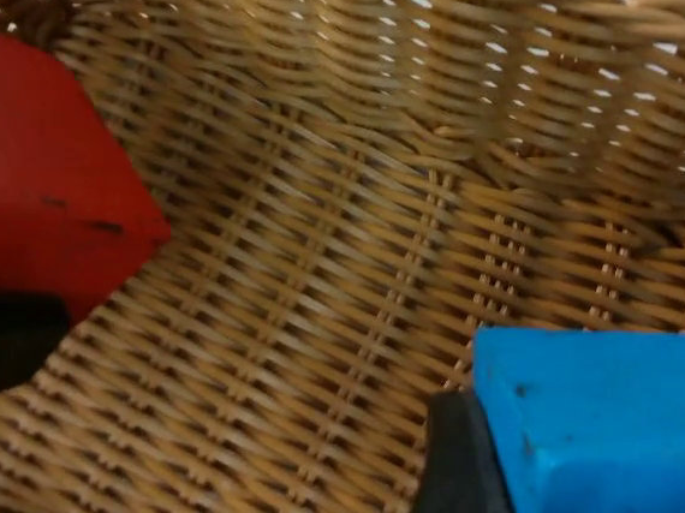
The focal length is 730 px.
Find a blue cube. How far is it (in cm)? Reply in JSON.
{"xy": [618, 418], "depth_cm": 8.9}
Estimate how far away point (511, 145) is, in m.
0.186
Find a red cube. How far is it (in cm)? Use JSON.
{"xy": [46, 206], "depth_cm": 12.4}
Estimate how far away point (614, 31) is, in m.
0.147
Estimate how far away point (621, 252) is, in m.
0.182
